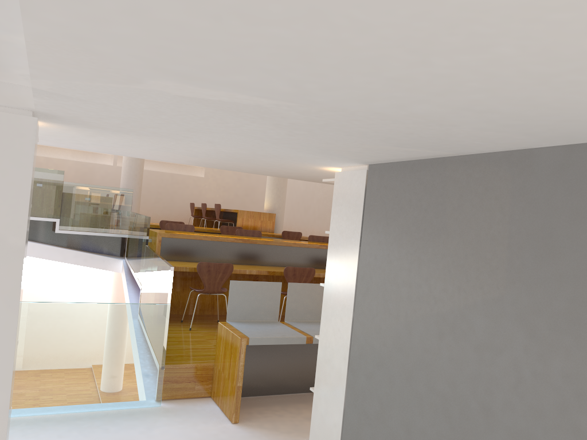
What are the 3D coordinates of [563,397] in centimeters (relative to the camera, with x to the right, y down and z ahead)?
(89, 58, 167)

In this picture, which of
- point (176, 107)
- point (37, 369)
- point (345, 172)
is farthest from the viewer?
point (37, 369)

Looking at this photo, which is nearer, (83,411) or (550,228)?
(550,228)

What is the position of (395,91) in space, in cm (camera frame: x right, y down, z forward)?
(26, -32, 129)

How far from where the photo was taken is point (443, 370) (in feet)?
7.11

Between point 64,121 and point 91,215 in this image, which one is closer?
point 64,121

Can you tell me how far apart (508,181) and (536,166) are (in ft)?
0.43

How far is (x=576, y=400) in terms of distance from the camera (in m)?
1.63

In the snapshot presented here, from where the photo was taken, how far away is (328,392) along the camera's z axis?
298 centimetres

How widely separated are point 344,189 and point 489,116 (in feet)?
5.26

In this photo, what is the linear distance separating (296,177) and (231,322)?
50.3 inches

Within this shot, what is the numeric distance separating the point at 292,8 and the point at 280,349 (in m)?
3.72

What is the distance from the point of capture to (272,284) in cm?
424

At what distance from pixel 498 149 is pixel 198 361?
9.78 feet

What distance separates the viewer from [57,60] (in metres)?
1.30

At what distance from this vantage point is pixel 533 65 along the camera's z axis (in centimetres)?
100

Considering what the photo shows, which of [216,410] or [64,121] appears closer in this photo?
[64,121]

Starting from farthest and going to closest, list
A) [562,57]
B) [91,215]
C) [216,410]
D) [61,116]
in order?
[91,215], [216,410], [61,116], [562,57]

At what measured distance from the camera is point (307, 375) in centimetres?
440

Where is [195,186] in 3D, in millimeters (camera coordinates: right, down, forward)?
(-2458, -843, 12786)

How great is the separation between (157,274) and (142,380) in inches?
40.9

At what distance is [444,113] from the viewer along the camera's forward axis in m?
1.46

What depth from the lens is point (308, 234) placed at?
1230cm
